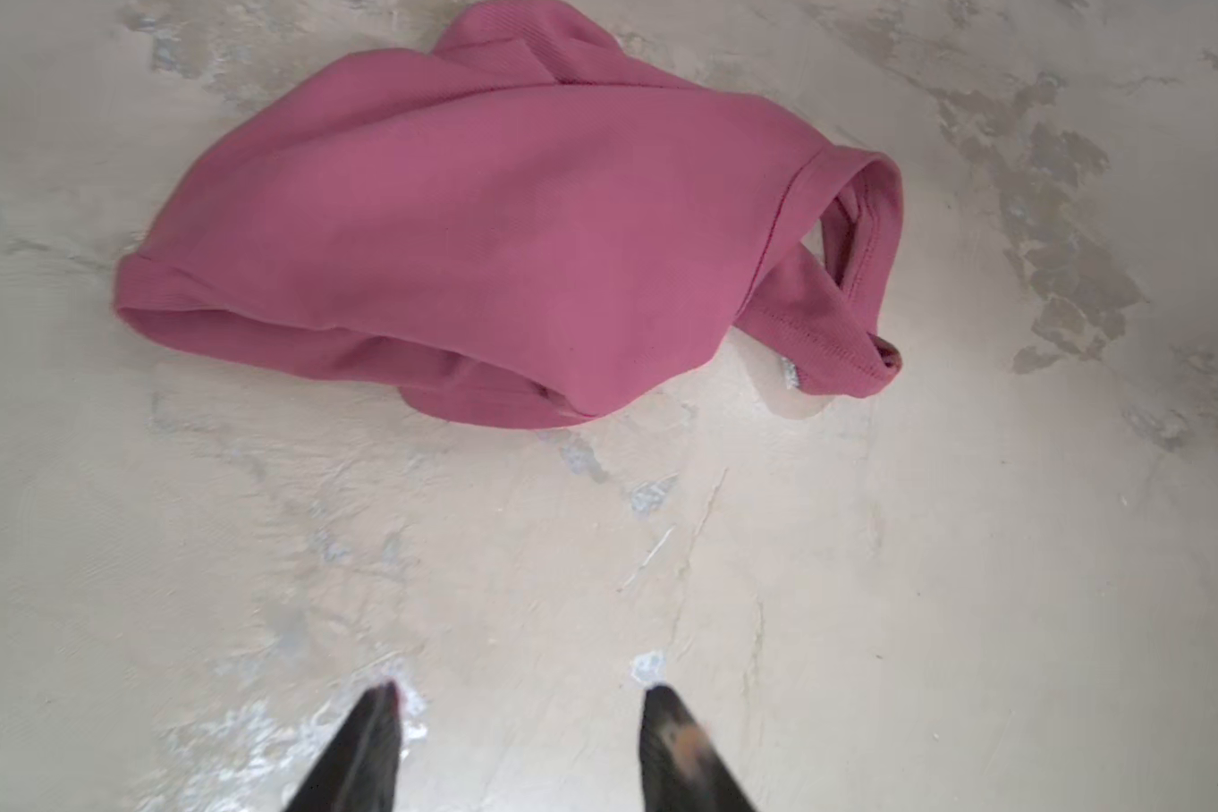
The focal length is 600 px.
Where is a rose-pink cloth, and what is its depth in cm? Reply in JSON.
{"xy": [501, 223], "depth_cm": 23.9}
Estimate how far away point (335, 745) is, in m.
0.080
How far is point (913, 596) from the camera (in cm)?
29.8
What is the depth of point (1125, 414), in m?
0.347
